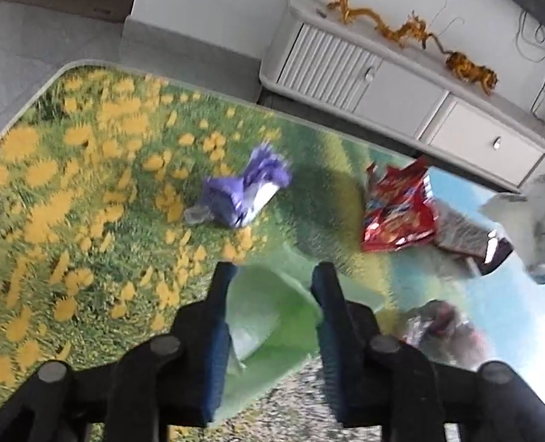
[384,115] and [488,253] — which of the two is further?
[384,115]

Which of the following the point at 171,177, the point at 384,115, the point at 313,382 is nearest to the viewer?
the point at 313,382

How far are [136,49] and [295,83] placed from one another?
2.259 ft

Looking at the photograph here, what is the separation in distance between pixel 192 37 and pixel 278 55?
1.509ft

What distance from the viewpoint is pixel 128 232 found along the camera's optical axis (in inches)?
8.85

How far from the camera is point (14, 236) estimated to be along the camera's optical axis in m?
0.19

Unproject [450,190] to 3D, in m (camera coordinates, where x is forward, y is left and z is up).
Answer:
(0.419, -0.215, 0.032)

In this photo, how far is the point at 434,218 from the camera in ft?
1.03

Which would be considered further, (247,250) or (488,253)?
(488,253)

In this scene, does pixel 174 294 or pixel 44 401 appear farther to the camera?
pixel 174 294

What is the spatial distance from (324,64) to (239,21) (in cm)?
43.7

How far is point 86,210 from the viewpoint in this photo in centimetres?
22.2

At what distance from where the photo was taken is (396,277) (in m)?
0.28

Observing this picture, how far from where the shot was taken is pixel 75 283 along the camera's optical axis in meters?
0.19

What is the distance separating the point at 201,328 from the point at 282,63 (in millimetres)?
1203

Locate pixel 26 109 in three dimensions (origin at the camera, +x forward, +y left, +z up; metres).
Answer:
(0.256, 0.207, 0.086)

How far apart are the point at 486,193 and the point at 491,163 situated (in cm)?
117.7

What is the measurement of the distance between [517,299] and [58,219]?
408 mm

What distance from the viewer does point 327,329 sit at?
0.09 meters

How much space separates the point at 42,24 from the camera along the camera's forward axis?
1.26m

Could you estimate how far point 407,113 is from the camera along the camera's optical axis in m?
1.28

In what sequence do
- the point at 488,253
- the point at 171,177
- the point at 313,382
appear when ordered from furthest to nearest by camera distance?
1. the point at 488,253
2. the point at 171,177
3. the point at 313,382

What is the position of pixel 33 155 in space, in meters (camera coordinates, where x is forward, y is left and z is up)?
(0.232, 0.174, 0.043)
